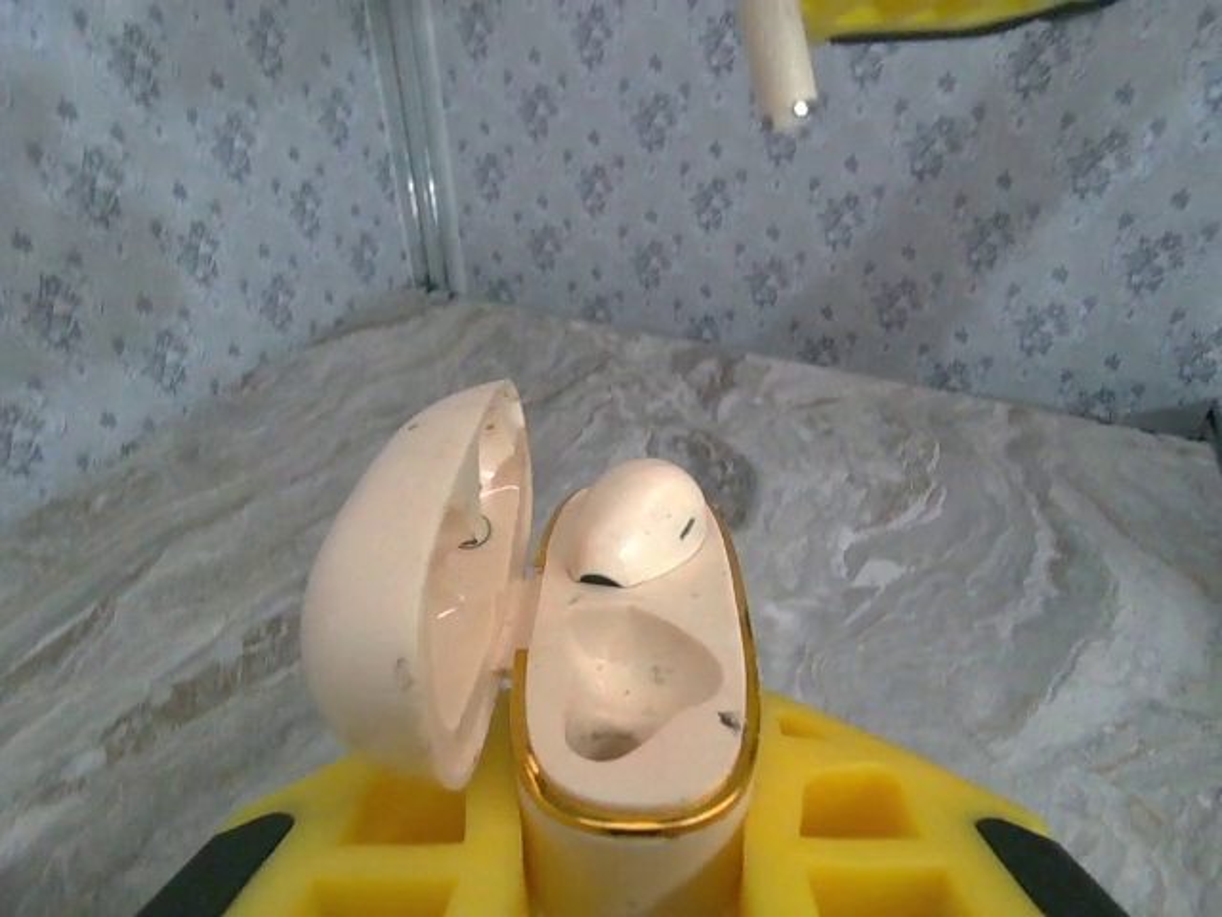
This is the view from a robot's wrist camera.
Which direction, left or right, must x grow across the image so that the earbud at (642, 520) gets a larger x than the lid?
right

Which way should a virtual pan shift the view, right or left, so that the lid drifts toward the edge?
right

